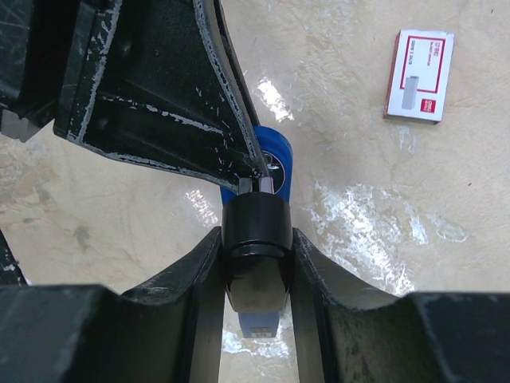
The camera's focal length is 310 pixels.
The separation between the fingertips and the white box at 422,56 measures 19.3 centimetres.
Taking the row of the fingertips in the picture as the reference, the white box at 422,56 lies above it.
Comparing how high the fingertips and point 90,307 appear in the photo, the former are higher.
